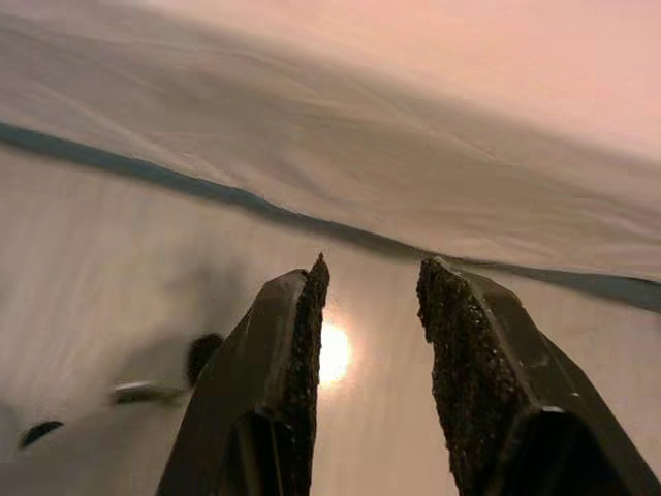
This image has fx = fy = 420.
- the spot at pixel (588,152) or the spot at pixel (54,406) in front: the spot at pixel (588,152)
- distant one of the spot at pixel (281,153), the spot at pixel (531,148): the spot at pixel (281,153)
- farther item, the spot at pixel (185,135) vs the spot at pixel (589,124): the spot at pixel (185,135)
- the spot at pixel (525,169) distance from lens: 0.312 m
